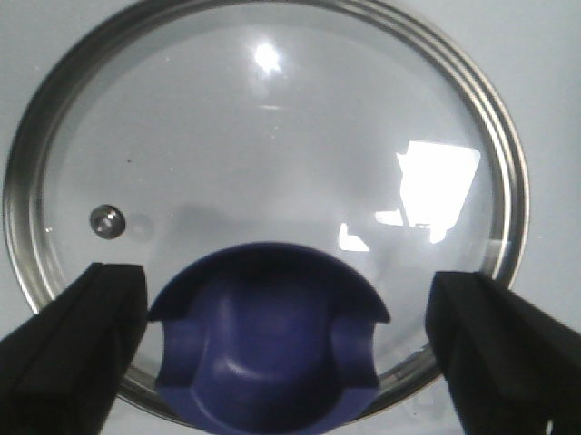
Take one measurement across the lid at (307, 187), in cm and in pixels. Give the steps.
True size ~ 16.9 cm
Edges: (32, 101), (520, 254)
Size in the image = sqrt((520 - 32)**2 + (254 - 101)**2) = 511 px
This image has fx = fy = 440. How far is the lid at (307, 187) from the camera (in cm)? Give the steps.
Distance = focal length * true size / size in the image = 440 * 16.9 / 511 = 14.6 cm
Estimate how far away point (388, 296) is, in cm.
17.5
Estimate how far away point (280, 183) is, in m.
0.15
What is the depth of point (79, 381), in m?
0.07
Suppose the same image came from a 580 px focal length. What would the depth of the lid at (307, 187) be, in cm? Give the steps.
Distance = focal length * true size / size in the image = 580 * 16.9 / 511 = 19.2 cm
